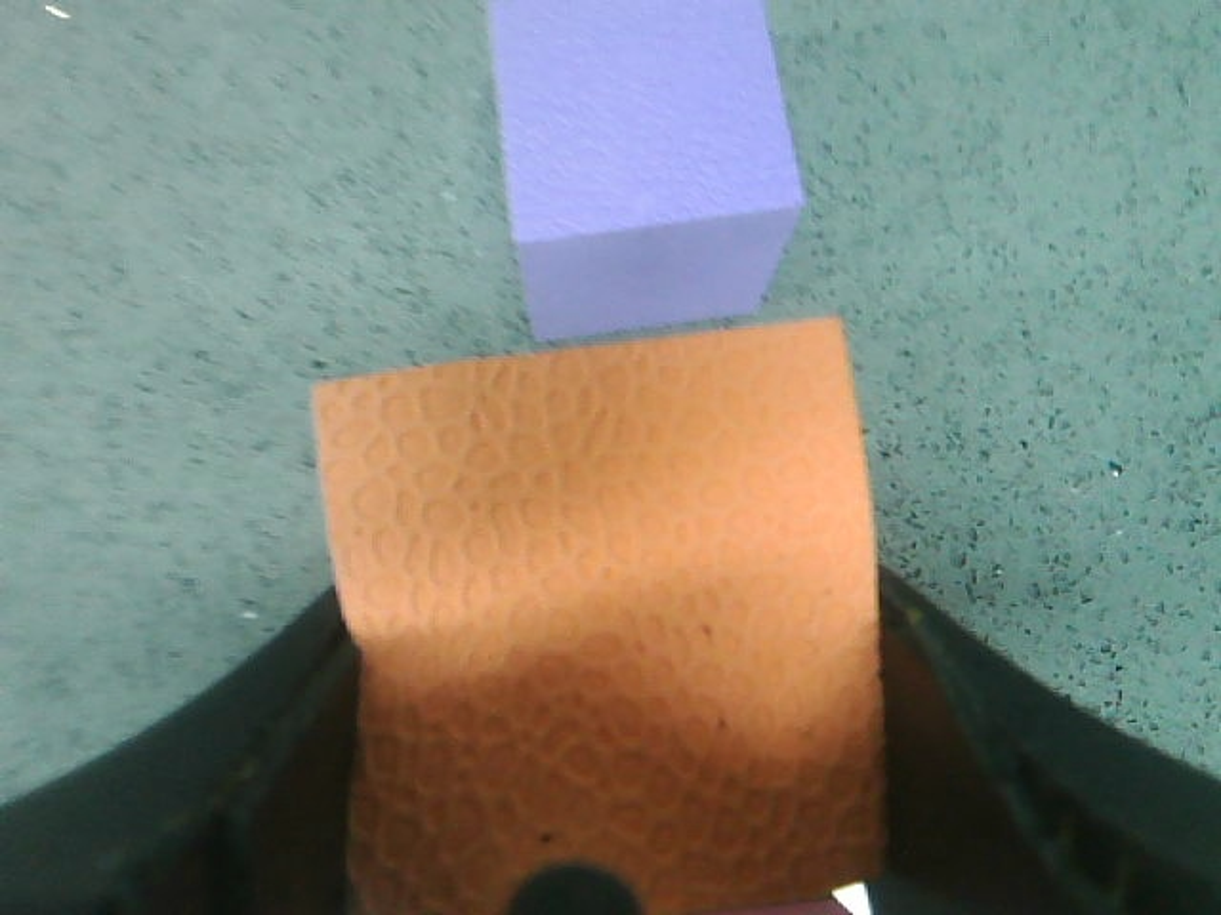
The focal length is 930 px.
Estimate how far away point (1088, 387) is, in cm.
24.1
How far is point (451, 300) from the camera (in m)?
0.247
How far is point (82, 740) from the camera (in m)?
0.216
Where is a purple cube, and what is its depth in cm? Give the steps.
Location: (655, 180)
Edge pixels: (507, 171), (790, 141)
Apparent size = √((790 − 507)² + (171 − 141)²) = 285 px
True size ≈ 5.8 cm
Distance from the camera = focal length × true size ÷ apparent size = 930 × 5.8 ÷ 285 = 18.9 cm
